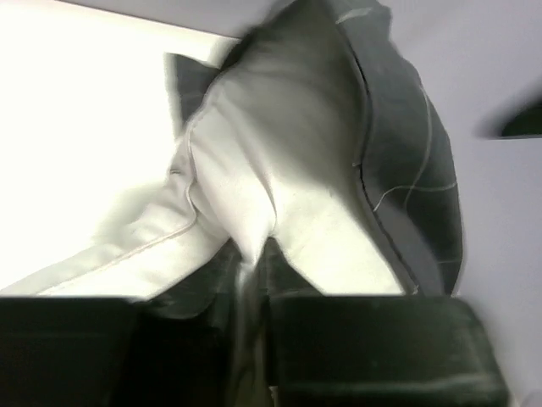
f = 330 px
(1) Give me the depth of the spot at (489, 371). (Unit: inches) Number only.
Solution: 1.2
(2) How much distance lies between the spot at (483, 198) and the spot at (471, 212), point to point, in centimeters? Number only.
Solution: 3.8
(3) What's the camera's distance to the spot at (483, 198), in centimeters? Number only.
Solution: 71.0
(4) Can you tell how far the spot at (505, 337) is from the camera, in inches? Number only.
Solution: 28.5
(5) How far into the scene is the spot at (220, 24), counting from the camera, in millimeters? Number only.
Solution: 532
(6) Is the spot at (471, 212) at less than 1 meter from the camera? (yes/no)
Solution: Yes
